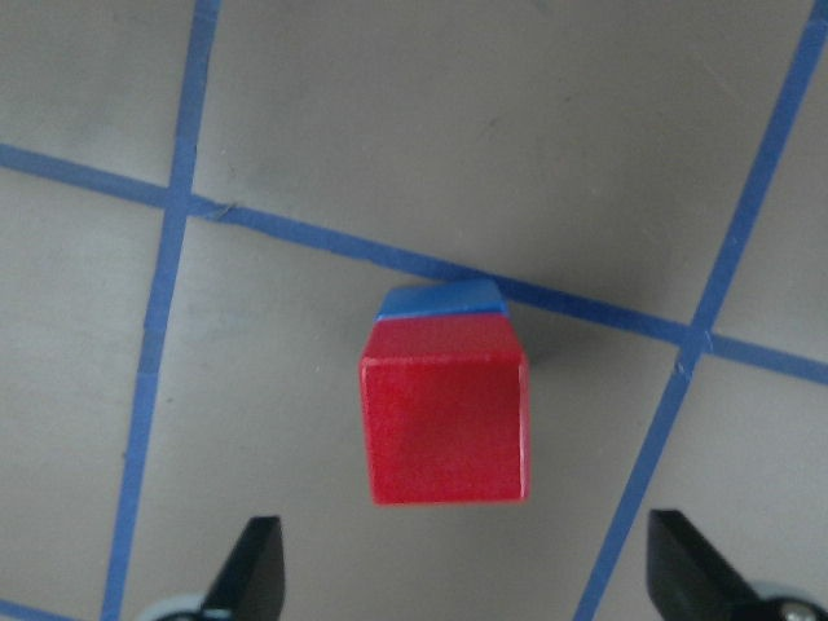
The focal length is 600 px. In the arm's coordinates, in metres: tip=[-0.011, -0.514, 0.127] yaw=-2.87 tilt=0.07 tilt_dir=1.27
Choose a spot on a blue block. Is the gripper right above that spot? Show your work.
Blue block: at (467, 296)
Where the gripper would land: (458, 490)
Offset right in the picture ≈ 0.005 m
Offset up in the picture ≈ 0.049 m
Picture right, in the arm's axes = (cos(yaw), sin(yaw)) = (cos(-2.87), sin(-2.87)) = (-0.963, -0.268)
Picture up, in the arm's axes = (-sin(yaw), cos(yaw)) = (0.268, -0.963)
Move = offset right · picture right + offset up · picture up = 0.005 · (-0.963, -0.268) + 0.049 · (0.268, -0.963) = (0.008, -0.049) m
Goal = tip + move = (-0.011, -0.514) + (0.008, -0.049) = (-0.003, -0.563) m
Distance to move = √(0.008² + (-0.049)²) = 0.050 m
Lined up (within 0.02 m)? 0.050 ≥ 0.02, so no
